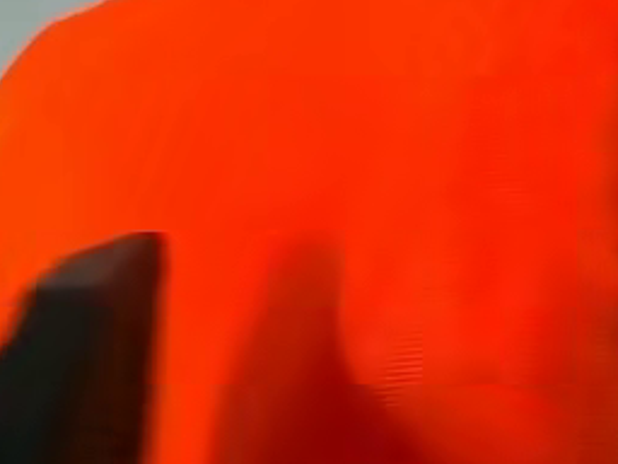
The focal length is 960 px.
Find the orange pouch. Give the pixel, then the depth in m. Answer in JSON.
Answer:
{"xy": [411, 240], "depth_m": 0.094}

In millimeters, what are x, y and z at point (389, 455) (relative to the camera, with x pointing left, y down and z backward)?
(-7, 20, -88)

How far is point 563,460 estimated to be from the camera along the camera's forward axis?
0.265 ft

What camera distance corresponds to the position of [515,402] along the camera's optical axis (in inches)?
3.26

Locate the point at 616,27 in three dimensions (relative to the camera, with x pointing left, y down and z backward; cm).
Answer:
(-3.4, -2.3, -10.6)

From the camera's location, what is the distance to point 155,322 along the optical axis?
9.5 cm

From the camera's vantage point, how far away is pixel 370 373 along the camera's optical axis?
9.1 centimetres

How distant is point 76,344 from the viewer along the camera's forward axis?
0.077 m

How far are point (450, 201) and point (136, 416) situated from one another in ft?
0.119

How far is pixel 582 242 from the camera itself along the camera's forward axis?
3.62 inches

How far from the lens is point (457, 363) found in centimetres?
8.6

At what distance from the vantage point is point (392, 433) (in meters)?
0.088
